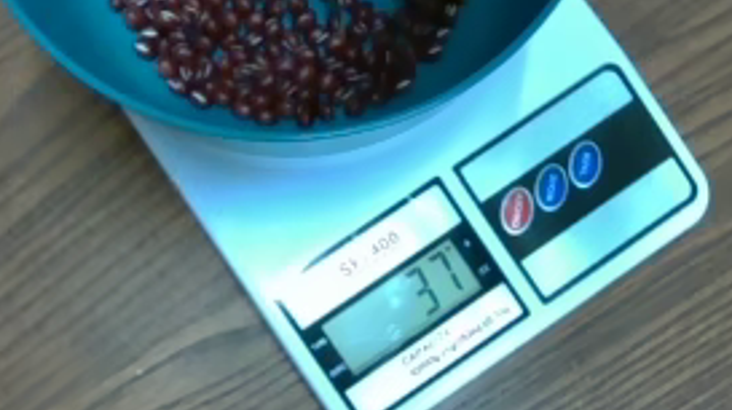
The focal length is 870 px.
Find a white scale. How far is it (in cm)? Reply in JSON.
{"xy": [419, 239], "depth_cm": 28.9}
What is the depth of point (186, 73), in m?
0.27
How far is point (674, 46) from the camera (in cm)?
32.0
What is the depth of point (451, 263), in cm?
29.0
